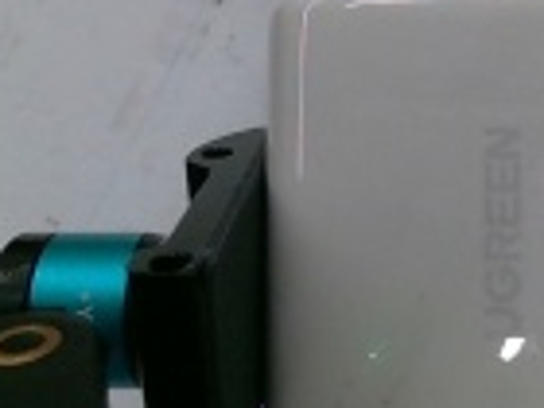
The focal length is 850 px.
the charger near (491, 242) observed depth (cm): 8.9
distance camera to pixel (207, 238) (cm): 8.2
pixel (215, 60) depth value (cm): 29.4
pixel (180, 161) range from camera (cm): 28.8
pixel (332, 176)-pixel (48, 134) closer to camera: pixel (332, 176)
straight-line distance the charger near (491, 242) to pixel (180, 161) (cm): 20.7
